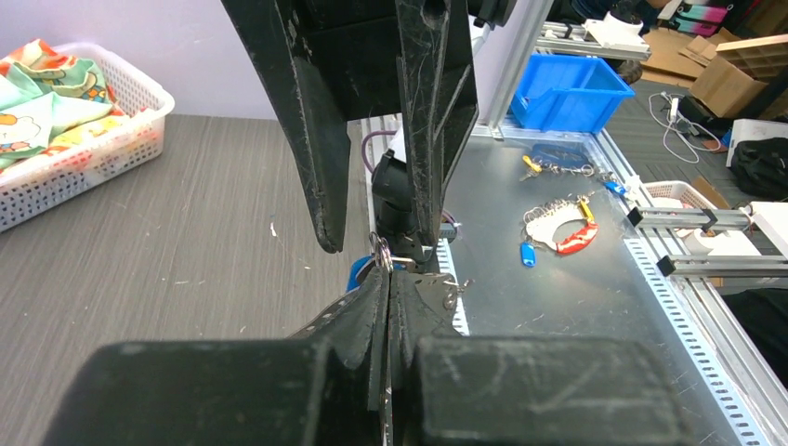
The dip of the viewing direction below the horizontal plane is 49 deg.
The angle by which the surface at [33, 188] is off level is 77 deg.
